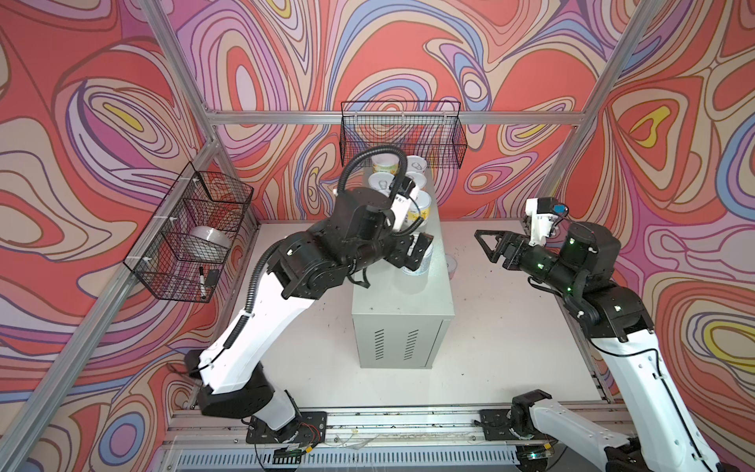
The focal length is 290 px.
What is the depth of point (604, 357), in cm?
42.7
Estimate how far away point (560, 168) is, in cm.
106.8
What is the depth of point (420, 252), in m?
0.485
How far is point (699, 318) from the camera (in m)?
0.609
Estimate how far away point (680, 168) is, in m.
0.643
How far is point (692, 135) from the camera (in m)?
0.619
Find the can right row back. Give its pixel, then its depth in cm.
(452, 263), 102.4 cm
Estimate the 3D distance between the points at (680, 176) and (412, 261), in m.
0.656
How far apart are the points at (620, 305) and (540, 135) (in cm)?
78.7
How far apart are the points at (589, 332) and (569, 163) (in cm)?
81.9
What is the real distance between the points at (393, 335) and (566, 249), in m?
0.393
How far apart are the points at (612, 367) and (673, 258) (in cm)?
42.8
